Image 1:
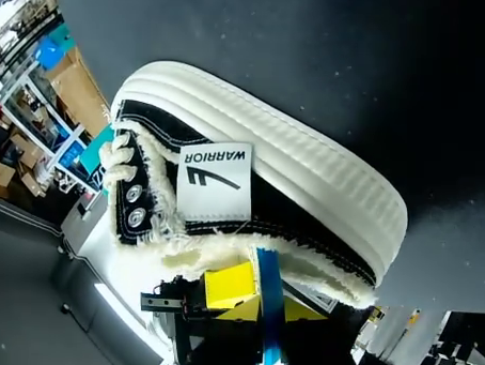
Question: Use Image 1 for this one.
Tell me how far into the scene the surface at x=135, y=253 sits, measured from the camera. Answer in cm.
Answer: Close to 9.4 centimeters.

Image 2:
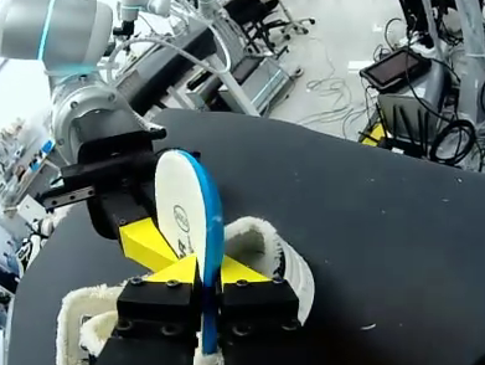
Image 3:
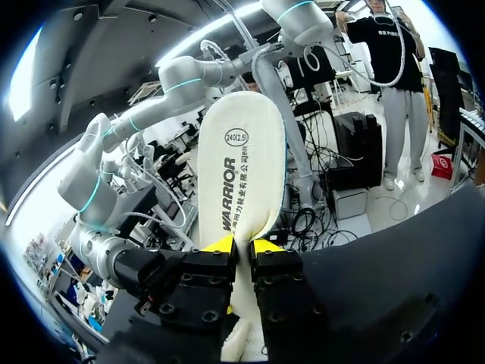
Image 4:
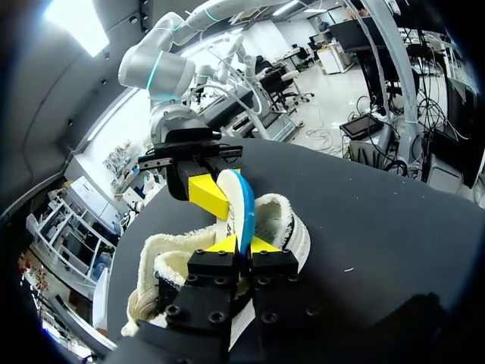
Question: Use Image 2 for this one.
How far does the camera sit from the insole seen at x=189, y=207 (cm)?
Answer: About 10.6 centimeters.

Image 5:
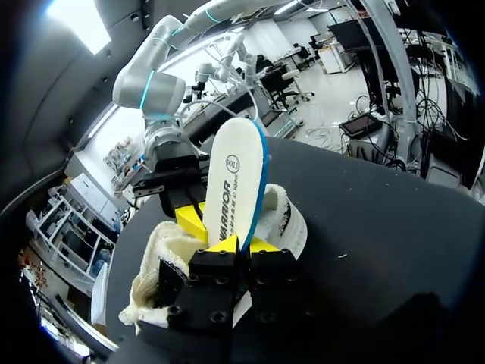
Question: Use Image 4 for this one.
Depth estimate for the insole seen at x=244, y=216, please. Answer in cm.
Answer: Approximately 9.8 centimeters.

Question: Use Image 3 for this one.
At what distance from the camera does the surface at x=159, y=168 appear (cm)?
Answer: Its depth is about 190.3 centimeters.

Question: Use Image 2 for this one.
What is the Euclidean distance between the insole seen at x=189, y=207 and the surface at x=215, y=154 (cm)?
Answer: I'd say 22.7 centimeters.

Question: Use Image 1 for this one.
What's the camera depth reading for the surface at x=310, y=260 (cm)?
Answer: The surface at x=310, y=260 sits about 8.7 centimeters away.

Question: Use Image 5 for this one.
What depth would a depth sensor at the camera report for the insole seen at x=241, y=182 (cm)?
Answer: The insole seen at x=241, y=182 sits about 9.7 centimeters away.

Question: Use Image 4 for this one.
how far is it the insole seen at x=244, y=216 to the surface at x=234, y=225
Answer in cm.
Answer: Roughly 1.9 centimeters in a straight line.

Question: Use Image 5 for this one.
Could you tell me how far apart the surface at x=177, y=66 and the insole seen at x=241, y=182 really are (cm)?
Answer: Best guess: 502.7 centimeters.

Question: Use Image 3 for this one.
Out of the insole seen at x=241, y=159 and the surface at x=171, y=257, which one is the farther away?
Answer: I think the surface at x=171, y=257.

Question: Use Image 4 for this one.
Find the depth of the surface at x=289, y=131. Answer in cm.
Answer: It's roughly 174.0 centimeters from the lens.

